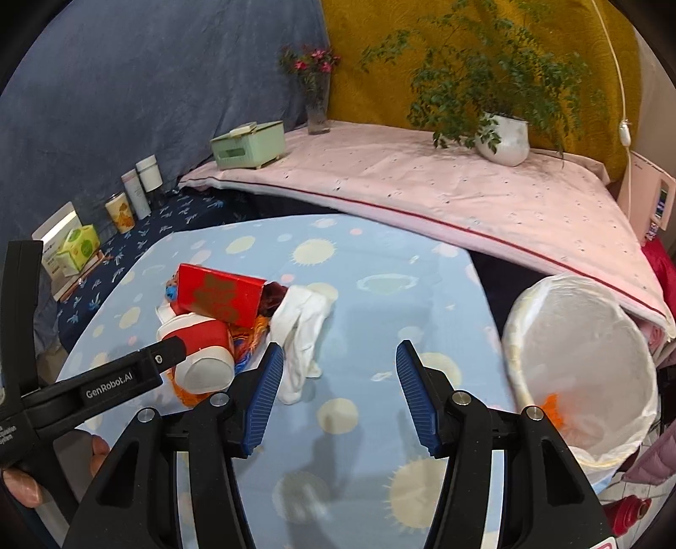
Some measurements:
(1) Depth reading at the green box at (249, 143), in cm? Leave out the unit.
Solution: 57.1
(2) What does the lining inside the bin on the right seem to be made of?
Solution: It seems to be made of thin plastic.
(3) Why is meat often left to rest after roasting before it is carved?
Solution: Resting helps the meat keep more of its juices when it is cut.
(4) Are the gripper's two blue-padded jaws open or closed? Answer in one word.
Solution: Open
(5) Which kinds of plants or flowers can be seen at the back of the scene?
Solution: A leafy green plant and pinkish-red flowers
